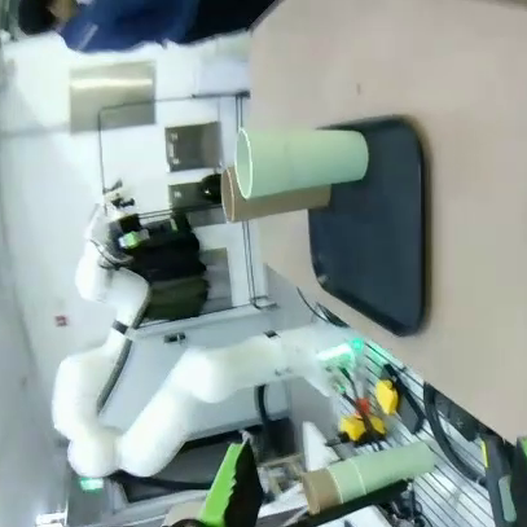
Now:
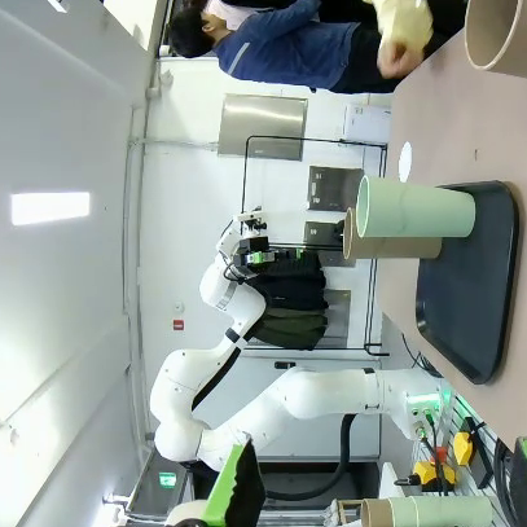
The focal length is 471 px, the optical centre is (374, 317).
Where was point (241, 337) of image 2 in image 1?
[129, 327]
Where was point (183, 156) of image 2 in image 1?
[36, 143]
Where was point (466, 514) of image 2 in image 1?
[408, 464]
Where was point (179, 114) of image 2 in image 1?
[26, 101]
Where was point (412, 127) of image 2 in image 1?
[277, 70]
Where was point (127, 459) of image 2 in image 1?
[48, 474]
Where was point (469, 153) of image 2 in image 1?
[350, 88]
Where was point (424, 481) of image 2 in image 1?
[354, 437]
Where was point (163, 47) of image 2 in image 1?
[4, 34]
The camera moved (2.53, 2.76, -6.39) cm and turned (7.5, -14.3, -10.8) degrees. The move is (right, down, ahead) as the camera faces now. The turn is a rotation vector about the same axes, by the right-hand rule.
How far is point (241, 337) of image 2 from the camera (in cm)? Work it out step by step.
Match in image 1: (129, 327)
Lens distortion: too large to triangulate
Estimated depth ≈ 118.5 cm
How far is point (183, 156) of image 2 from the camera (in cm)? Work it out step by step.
Match in image 1: (36, 143)
Lens distortion: too large to triangulate
Estimated depth ≈ 362.8 cm
